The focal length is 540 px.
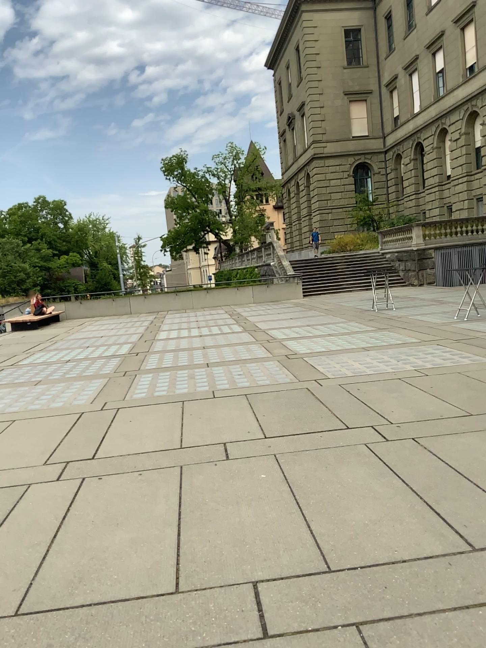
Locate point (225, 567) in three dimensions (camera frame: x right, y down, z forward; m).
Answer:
(-0.09, 1.24, 2.72)

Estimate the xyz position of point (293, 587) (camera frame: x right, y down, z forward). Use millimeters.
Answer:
(231, 1233, 2504)

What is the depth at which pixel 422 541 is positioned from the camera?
110 inches

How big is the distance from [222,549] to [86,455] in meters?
2.09

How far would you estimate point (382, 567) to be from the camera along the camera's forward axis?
8.54 feet

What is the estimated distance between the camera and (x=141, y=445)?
474 cm

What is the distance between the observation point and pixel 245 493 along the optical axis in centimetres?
357

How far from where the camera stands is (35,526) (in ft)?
10.9

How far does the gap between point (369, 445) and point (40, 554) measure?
8.21ft

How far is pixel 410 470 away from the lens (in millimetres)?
3730

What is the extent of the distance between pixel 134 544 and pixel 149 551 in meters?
0.14

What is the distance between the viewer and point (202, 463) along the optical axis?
165 inches

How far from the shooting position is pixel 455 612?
7.36 feet

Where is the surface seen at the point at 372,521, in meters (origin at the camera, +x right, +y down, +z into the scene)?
(0.73, 1.13, 3.06)

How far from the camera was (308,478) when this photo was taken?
3.73 meters
